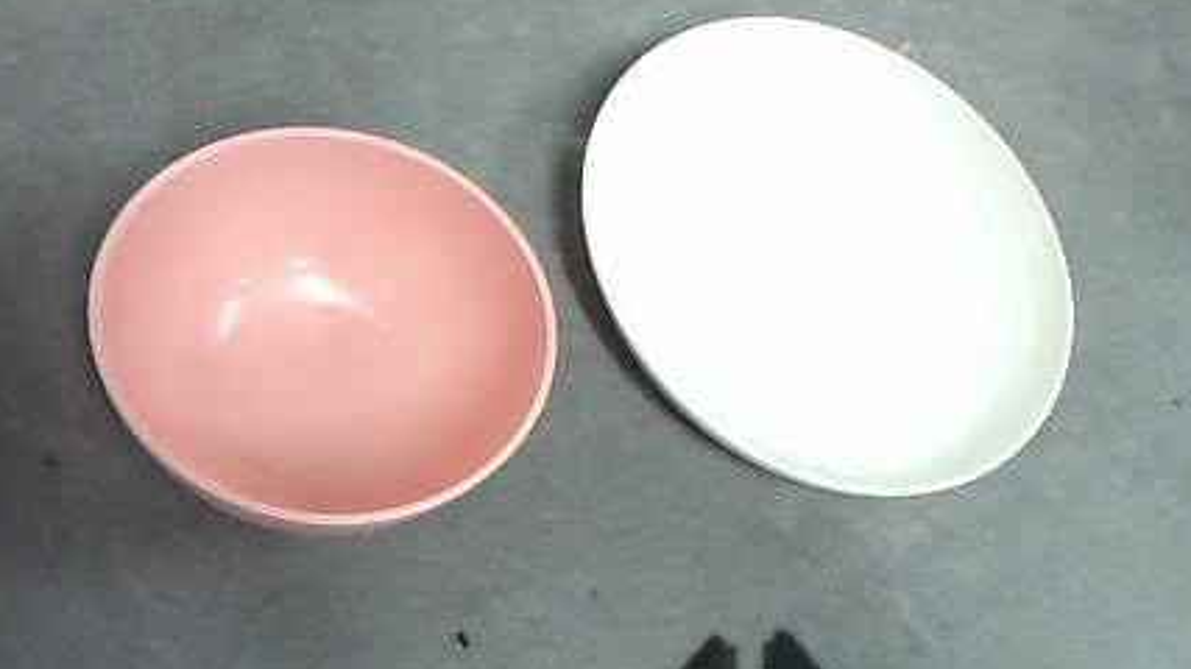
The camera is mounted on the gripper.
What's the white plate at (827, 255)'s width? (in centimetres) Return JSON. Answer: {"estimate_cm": 20}
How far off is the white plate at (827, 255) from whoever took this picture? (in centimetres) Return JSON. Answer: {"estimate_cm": 49}
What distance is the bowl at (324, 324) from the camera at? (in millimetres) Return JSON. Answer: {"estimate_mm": 399}
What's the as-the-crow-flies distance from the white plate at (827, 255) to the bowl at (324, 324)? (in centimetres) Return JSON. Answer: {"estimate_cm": 19}
